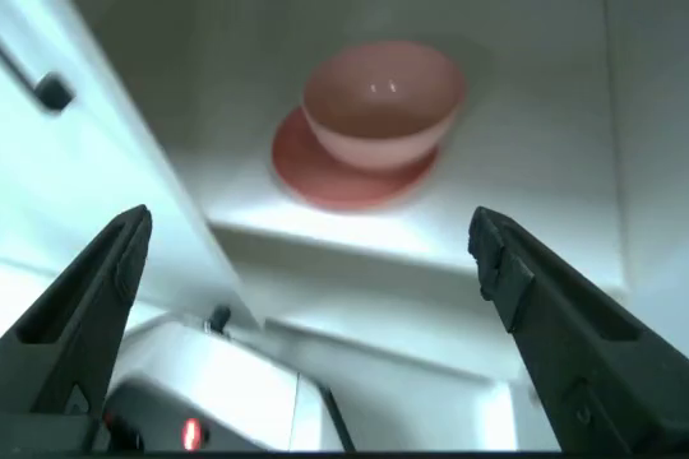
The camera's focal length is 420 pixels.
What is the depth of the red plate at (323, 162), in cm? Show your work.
Physical size ≈ 14.5 cm
Opposite edges: (272, 147), (408, 188)
Size in the image = √((408 − 272)² + (188 − 147)²) = 142 px
Distance = focal length × physical size / size in the image = 420 × 14.5 / 142 = 42.9 cm
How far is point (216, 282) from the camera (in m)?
0.540
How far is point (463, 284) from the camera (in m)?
0.599
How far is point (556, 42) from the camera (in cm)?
43.3
